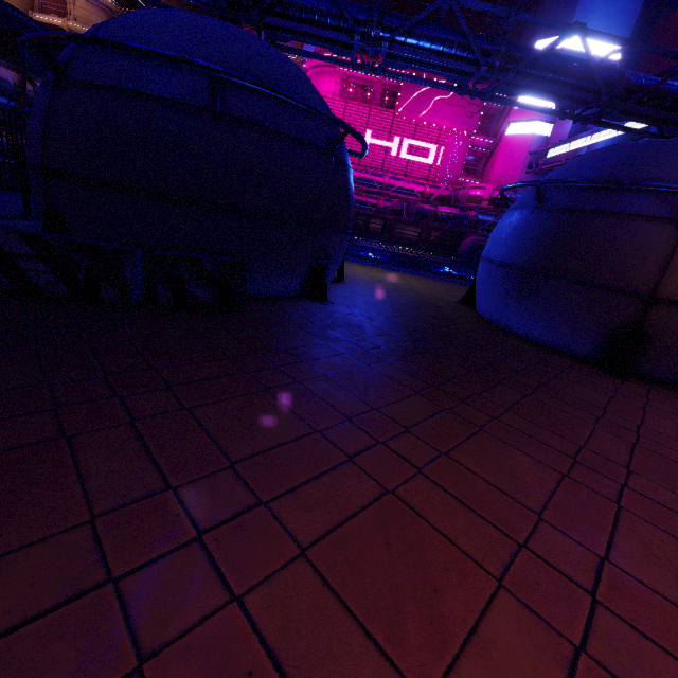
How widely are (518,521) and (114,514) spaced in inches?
112

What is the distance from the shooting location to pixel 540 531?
2602mm

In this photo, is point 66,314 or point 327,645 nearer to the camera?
point 327,645

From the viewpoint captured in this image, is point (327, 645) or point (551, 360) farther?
point (551, 360)

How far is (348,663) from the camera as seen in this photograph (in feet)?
5.18

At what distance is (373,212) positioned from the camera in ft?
135

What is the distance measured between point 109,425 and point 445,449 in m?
3.02

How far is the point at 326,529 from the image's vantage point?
2.24 m

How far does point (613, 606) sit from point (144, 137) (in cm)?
786

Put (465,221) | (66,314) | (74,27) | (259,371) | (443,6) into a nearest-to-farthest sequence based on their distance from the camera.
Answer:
(259,371)
(66,314)
(443,6)
(465,221)
(74,27)

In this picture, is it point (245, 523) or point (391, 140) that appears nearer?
point (245, 523)

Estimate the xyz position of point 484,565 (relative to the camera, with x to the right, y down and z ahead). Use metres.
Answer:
(0.95, 1.48, 2.22)

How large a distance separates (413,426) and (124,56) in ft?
24.5

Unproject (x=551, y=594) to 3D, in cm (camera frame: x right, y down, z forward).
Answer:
(133, 160, 212)

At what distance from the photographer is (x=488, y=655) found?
5.67 feet

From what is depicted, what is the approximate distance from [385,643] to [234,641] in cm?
73

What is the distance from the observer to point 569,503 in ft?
9.76

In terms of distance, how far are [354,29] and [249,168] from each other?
36.4ft

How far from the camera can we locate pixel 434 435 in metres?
3.58

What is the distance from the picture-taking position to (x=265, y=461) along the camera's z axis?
8.93 feet

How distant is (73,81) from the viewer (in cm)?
577

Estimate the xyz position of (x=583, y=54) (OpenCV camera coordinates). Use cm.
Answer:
(2424, -2824, 3366)

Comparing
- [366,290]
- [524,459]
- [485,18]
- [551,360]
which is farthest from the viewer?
[485,18]
